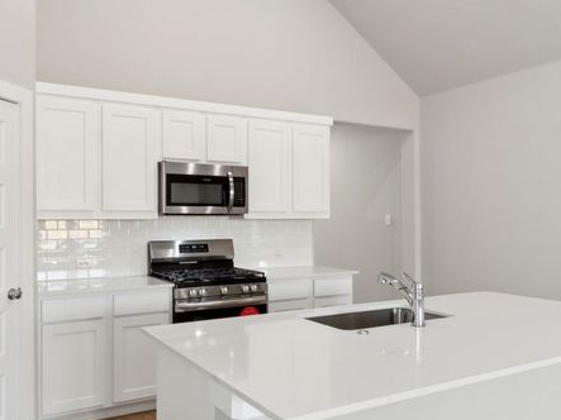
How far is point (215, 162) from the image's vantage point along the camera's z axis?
422cm

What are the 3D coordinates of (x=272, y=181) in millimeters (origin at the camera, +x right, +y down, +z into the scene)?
(-75, -244, 4557)

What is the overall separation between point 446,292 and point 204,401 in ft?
14.4

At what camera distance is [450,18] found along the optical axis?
4.86 meters

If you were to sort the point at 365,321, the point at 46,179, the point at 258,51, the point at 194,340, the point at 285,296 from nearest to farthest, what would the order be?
the point at 194,340 < the point at 365,321 < the point at 46,179 < the point at 285,296 < the point at 258,51

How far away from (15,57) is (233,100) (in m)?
2.21

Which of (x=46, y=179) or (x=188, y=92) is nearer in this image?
(x=46, y=179)

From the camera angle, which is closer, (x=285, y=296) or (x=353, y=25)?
(x=285, y=296)

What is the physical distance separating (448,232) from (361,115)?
5.07 feet

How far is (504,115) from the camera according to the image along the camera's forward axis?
5.11m

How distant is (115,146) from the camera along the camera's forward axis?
147 inches

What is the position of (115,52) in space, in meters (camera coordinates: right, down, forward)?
(-1.35, -1.28, 4.26)

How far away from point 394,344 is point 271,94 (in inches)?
140

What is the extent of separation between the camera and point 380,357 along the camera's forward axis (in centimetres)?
176

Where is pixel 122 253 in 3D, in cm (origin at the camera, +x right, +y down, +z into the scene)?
(-124, 34, 405)

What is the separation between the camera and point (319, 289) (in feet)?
14.7

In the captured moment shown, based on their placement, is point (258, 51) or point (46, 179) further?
point (258, 51)

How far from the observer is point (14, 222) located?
9.58 feet

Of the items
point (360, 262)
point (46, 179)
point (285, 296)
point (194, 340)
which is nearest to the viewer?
point (194, 340)

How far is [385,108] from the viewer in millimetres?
5865

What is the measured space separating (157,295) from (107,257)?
0.68 m

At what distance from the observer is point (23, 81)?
9.75 feet

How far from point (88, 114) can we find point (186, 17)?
1.54 metres
